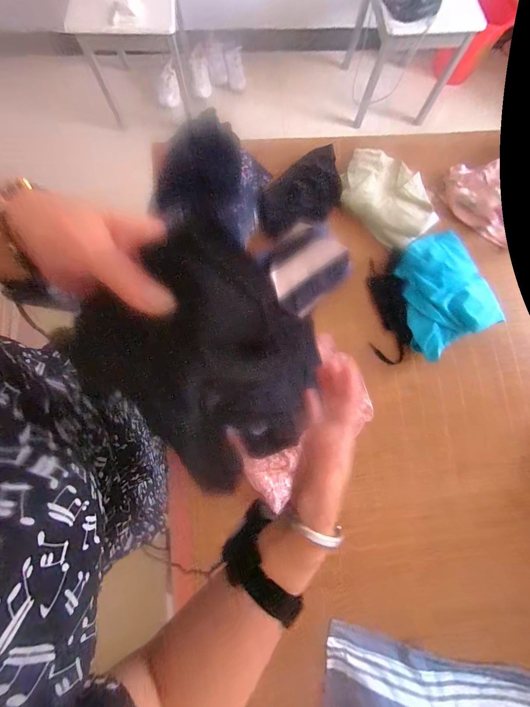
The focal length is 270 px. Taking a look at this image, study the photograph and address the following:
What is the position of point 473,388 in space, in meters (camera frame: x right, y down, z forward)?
(0.572, 0.097, 0.750)

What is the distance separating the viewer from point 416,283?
0.695 m

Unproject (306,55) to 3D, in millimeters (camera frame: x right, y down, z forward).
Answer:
(236, -1681, 1543)

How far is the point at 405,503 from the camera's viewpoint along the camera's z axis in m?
0.681

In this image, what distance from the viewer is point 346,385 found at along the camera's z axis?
0.271 m

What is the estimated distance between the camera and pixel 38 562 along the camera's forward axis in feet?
0.463

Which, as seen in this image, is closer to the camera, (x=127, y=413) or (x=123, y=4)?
(x=127, y=413)

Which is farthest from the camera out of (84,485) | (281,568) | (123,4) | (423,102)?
(423,102)

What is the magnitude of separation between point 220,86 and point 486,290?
169.7cm

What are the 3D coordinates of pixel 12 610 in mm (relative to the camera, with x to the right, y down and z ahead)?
(-119, 121, 129)

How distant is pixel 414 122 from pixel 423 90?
0.163 meters

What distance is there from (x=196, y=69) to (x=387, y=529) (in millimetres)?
2161

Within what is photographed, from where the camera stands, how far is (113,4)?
1004mm

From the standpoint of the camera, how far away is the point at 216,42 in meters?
1.445

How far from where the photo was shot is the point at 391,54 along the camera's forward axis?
47.37 inches

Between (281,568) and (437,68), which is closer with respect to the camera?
(281,568)

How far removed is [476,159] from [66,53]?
221.4 centimetres

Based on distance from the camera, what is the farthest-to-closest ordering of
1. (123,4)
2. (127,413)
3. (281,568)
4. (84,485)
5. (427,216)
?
(123,4) → (427,216) → (127,413) → (281,568) → (84,485)

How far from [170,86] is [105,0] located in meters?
0.473

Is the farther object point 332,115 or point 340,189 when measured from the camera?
point 332,115

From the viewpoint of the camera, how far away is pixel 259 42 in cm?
151.4

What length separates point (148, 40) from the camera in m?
1.162

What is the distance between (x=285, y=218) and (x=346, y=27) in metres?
1.528
